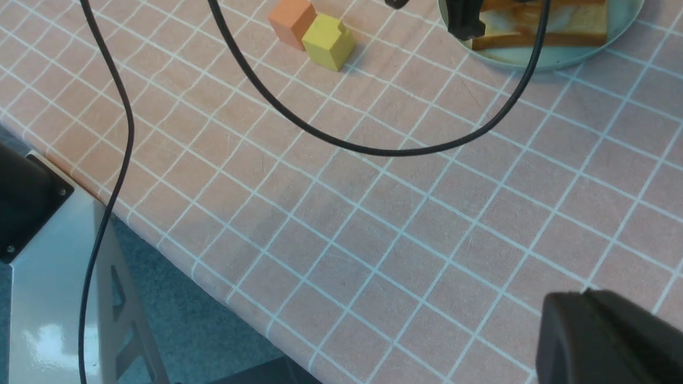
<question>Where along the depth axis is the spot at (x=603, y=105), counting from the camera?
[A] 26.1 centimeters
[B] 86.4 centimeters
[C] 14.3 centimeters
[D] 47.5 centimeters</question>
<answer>D</answer>
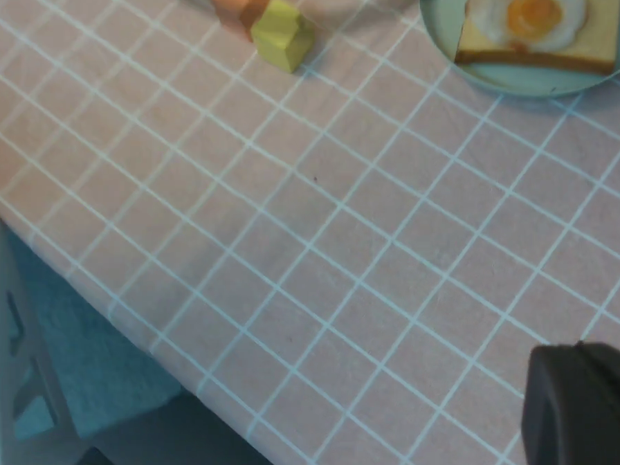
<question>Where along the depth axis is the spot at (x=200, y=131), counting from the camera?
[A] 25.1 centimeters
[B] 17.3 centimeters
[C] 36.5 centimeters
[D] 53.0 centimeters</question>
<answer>D</answer>
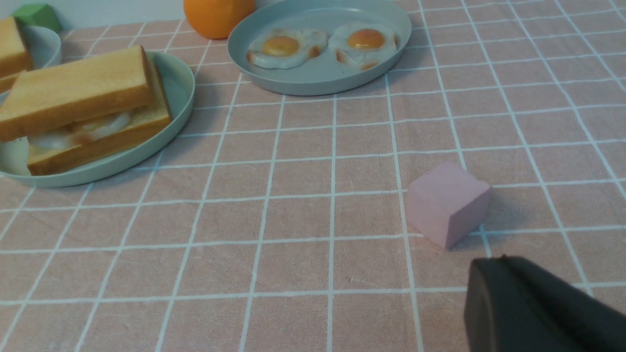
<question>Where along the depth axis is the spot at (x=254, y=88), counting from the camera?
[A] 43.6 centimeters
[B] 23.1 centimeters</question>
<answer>A</answer>
